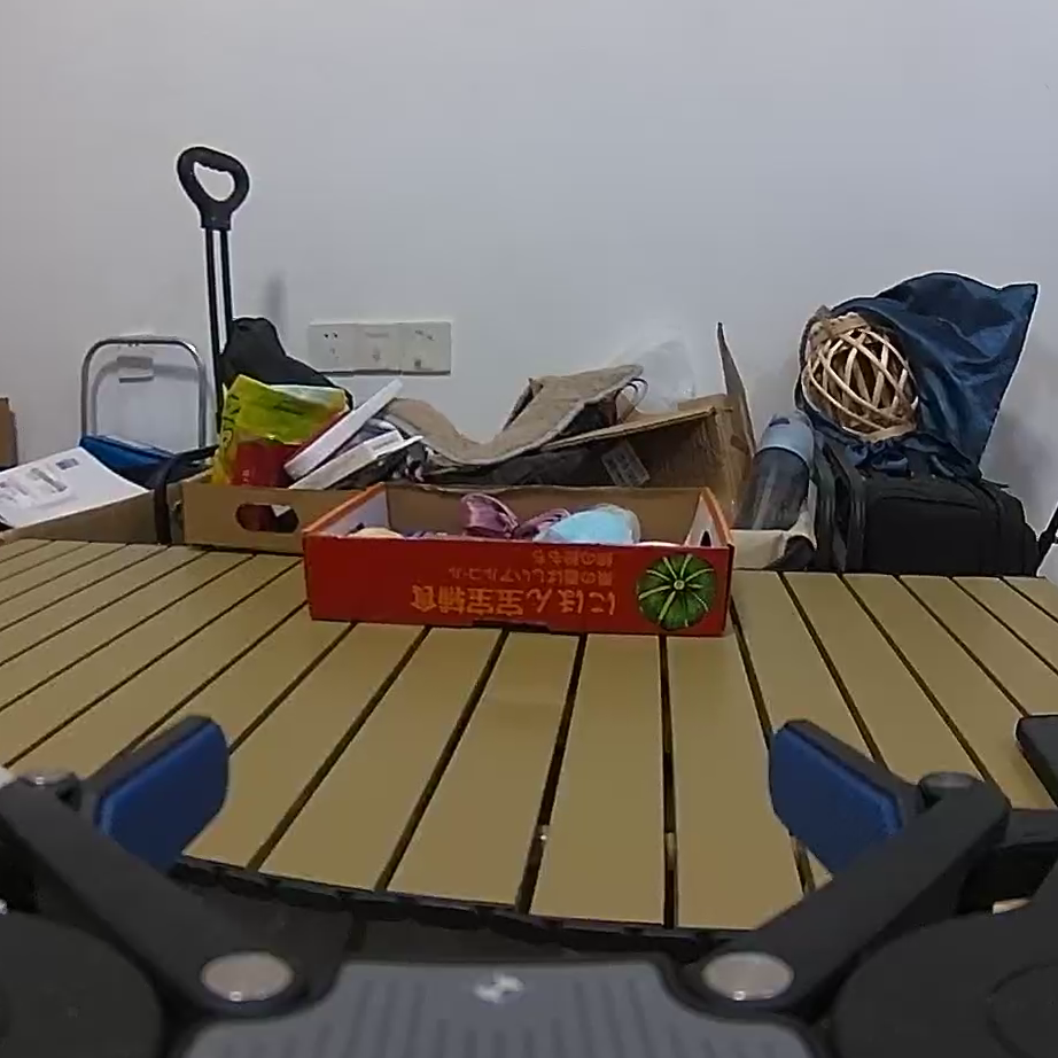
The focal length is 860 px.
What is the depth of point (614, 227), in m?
1.286
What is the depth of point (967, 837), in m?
0.074
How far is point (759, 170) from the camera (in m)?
1.221
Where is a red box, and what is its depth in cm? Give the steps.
Location: (667, 585)
Opposite edges: (303, 556), (731, 562)
Size in pixels = √((731 − 303)² + (562 − 556)²) = 428 px
Actual size ≈ 31.4 cm
Depth = focal length × actual size ÷ size in pixels = 860 × 31.4 ÷ 428 = 63.1 cm
